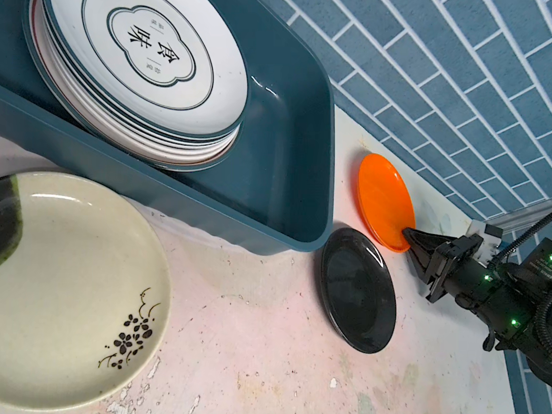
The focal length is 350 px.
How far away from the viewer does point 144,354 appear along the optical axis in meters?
0.244

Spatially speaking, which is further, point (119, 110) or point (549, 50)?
point (549, 50)

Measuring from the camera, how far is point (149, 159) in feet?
0.954

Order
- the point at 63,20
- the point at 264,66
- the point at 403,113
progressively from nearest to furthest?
the point at 63,20 < the point at 264,66 < the point at 403,113

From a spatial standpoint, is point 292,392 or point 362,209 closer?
point 292,392

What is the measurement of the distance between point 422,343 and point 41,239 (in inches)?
20.51

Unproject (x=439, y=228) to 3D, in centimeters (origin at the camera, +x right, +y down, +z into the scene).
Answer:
(32.2, 4.6, 71.8)

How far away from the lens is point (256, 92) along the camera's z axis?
0.455m

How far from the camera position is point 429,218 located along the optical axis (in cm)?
70.3

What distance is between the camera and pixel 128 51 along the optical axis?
0.302 meters

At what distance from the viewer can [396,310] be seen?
0.518m

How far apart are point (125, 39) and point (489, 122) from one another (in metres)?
0.610

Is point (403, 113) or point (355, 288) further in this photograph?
point (403, 113)

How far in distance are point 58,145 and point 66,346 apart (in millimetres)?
125

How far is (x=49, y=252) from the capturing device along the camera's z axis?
238 mm

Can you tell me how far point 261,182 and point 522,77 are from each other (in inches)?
17.89

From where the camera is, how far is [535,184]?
0.801 metres

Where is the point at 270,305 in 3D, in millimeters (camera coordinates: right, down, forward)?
(-6, 99, 360)

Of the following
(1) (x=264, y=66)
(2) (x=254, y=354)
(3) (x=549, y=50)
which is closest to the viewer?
(2) (x=254, y=354)

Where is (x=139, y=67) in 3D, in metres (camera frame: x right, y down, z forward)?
(-0.114, -0.105, 0.303)

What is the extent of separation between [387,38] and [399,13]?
3.5 cm

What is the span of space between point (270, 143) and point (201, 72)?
0.120 m

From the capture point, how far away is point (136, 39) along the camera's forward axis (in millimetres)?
312
